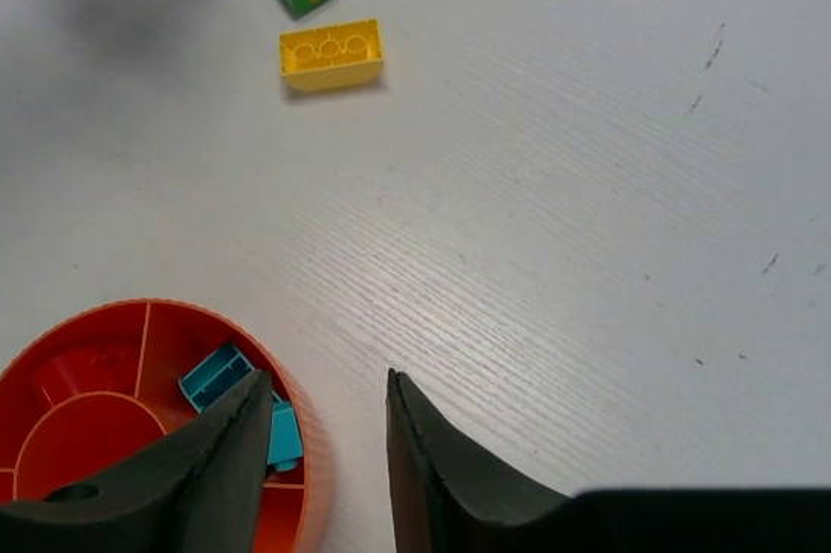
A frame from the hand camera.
How wide is the yellow lego where the fingers would close on it? [cm] No need to be exact. Number only.
4
Measure the yellow lego for me, longest side. [cm] No need to be exact. Number only.
6
